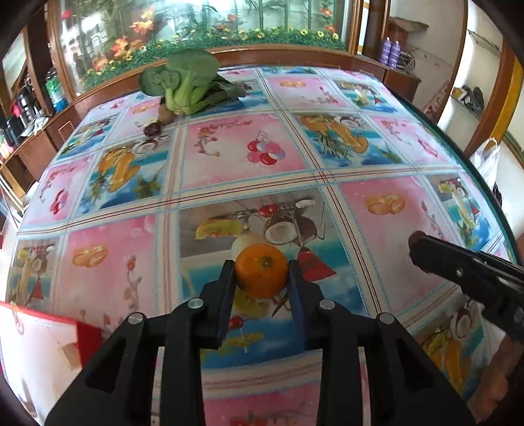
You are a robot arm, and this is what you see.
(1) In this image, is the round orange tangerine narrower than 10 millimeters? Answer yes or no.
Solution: No
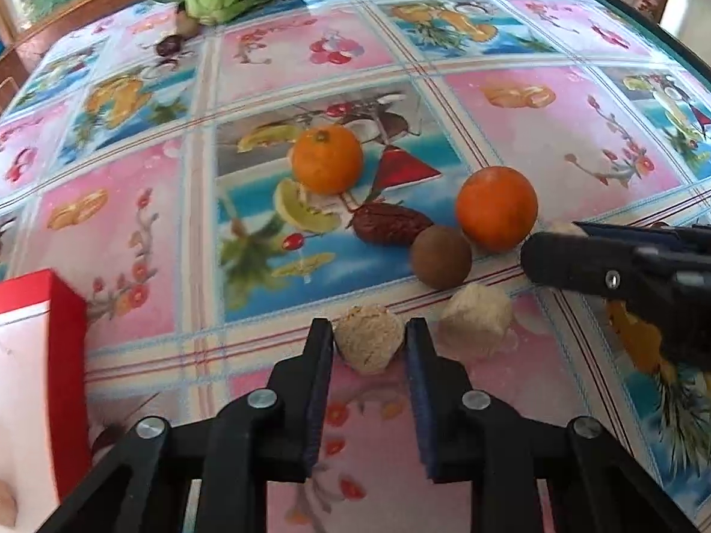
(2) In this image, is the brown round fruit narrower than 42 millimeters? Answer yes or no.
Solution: Yes
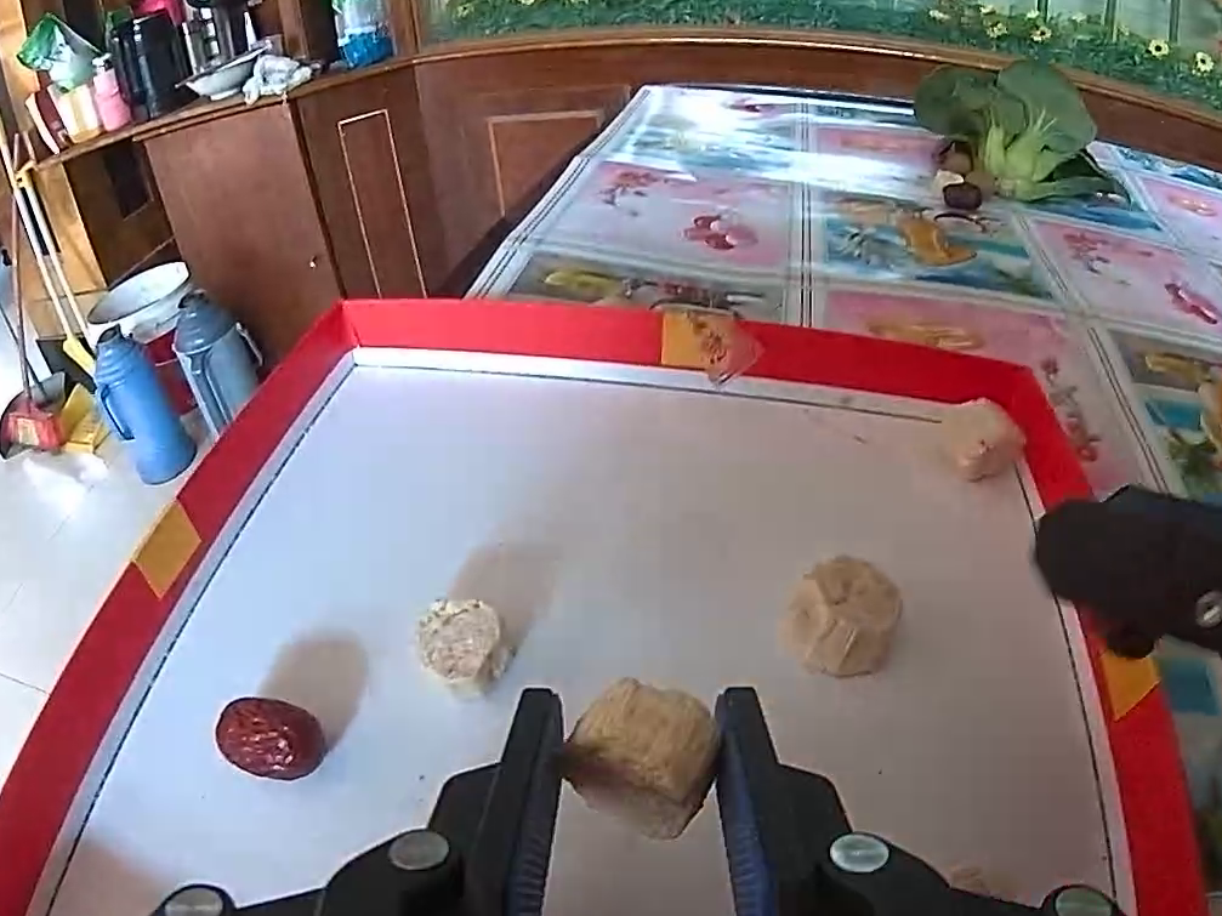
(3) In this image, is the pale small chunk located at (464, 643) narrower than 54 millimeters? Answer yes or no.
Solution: Yes
